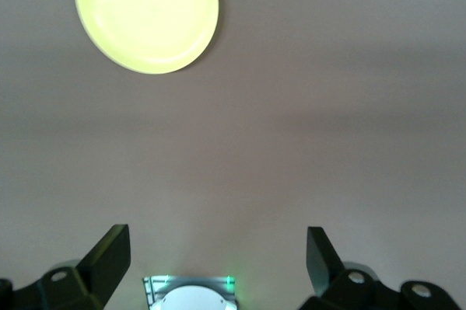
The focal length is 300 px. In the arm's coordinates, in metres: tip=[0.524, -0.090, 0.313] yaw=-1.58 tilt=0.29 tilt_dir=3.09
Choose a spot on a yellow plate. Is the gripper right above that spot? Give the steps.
Yellow plate: at (147, 5)
Spot straight below the gripper: (234, 81)
Offset right in the image ≈ -0.116 m
Offset up in the image ≈ 0.110 m
Image right, in the arm's axes = (cos(yaw), sin(yaw)) = (cos(-1.58), sin(-1.58)) = (-0.009, -1.000)
Image up, in the arm's axes = (-sin(yaw), cos(yaw)) = (1.000, -0.009)
Move = offset right · image right + offset up · image up = -0.116 · (-0.009, -1.000) + 0.110 · (1.000, -0.009) = (0.111, 0.115) m
Goal = tip + move = (0.524, -0.090) + (0.111, 0.115) = (0.635, 0.025) m
Distance to move = √(0.111² + 0.115²) = 0.160 m
Lined up (within 0.02 m)? 0.160 ≥ 0.02, so no
